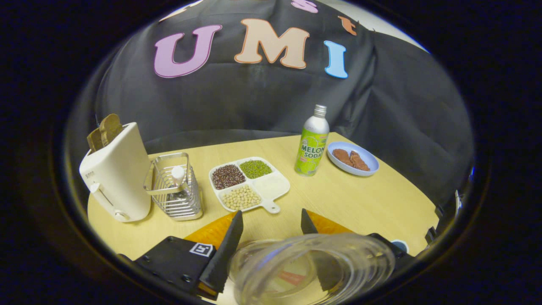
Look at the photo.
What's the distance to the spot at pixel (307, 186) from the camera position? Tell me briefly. About 0.31 meters from the camera.
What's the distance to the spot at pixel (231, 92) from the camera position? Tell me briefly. About 0.48 meters from the camera.
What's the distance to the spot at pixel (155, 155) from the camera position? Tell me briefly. About 0.36 meters from the camera.
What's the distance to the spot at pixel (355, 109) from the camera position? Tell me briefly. About 0.75 meters from the camera.
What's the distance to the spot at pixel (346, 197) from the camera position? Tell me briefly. About 0.28 meters from the camera.
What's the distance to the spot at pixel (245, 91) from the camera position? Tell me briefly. About 0.50 meters from the camera.
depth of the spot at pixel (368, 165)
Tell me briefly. Looks like 0.40 meters.
